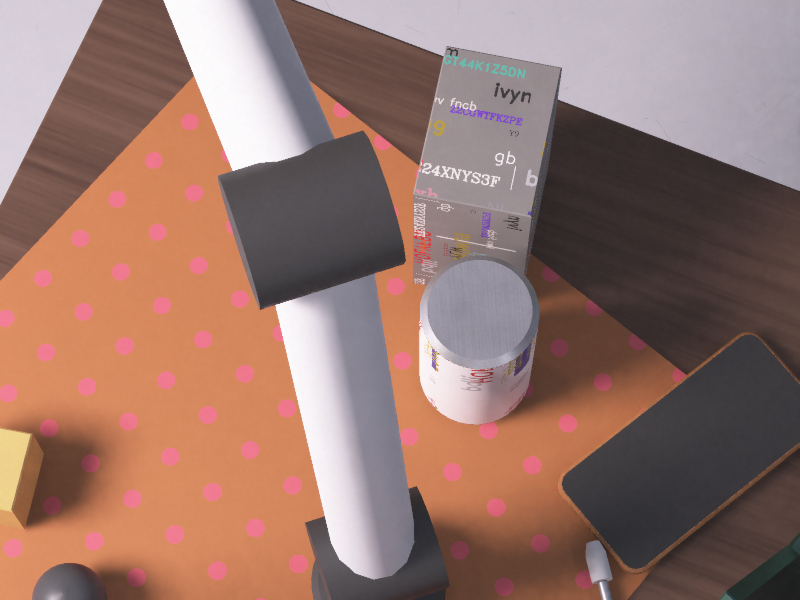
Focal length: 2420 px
Prompt: Find the depth of the can at 477,339. In meters, please.
Response: ~1.3m

Prompt: how far between the box at 483,161 and the phone at 687,454
In meters, please.
Response: ~0.2m

Prompt: Estimate the camera's range to the phone at 687,454. In meters, please.
Response: ~1.4m

Prompt: Along the viewing direction, how far away is the box at 483,161, in meters?
Response: ~1.3m

Prompt: What's the distance to the point at 63,226 from the camera position, in meters?
Response: ~1.5m

